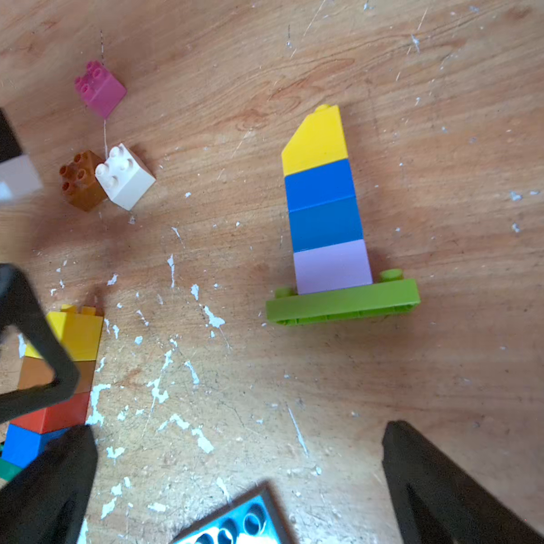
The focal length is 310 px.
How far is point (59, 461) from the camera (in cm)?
8.0
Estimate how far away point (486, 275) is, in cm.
14.1
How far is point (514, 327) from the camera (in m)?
0.13
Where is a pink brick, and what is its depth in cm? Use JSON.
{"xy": [100, 89], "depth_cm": 25.8}
